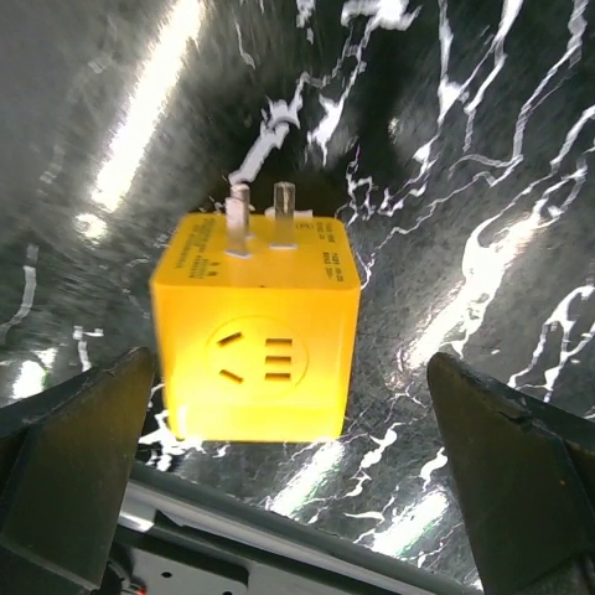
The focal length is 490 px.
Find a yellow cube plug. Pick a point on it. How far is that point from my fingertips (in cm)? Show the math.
Where the fingertips would meet: at (290, 364), depth ~ 14.9 cm
Yellow cube plug: at (258, 291), depth ~ 13.3 cm
Forward = object depth - fingertip depth = 13.3 - 14.9 = -1.6 cm
Right of the fingertips ~ -0.9 cm
Down from the fingertips ~ -2.2 cm
Total distance = sqrt(forward**2 + right**2 + down**2) = sqrt((-1.6)**2 + (-0.9)**2 + (-2.2)**2) = 2.9 cm
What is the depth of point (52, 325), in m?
0.21
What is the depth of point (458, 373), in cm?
12.6
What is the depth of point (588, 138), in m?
0.17
